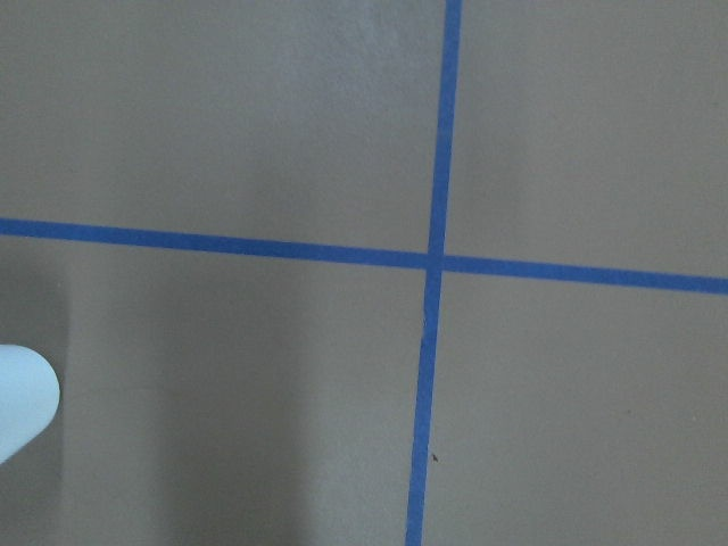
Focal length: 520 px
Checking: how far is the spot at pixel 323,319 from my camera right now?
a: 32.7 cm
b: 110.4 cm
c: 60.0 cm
a
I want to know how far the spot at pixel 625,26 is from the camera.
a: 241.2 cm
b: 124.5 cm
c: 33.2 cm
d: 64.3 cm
c
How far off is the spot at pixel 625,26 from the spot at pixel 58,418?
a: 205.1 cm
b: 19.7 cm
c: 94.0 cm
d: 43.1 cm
d
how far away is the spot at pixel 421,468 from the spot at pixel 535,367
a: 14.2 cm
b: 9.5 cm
b
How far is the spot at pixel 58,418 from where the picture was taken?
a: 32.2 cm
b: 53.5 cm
a
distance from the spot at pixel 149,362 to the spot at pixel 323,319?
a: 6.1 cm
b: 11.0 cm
b
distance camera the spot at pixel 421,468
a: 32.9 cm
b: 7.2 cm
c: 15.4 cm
a
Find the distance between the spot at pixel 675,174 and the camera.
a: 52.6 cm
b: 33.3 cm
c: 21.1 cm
b
